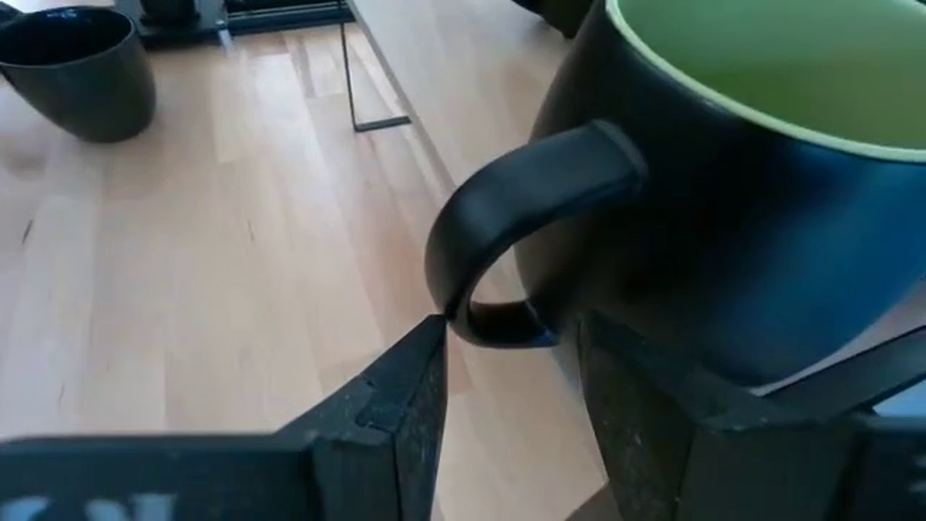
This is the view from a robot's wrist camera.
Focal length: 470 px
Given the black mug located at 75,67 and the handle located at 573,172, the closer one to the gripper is the handle.
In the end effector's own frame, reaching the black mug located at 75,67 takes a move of 0.321 m to the left, 0.071 m up and 0.306 m forward.
